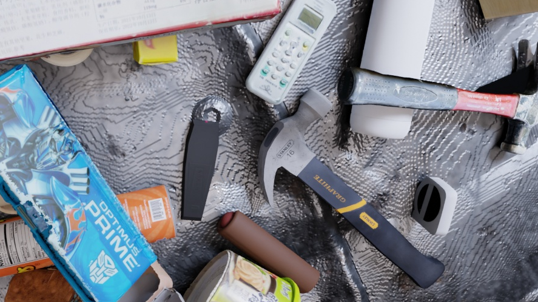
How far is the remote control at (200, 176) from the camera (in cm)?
66.5
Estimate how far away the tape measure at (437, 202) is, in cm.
70.3
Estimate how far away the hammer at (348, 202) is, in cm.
70.3
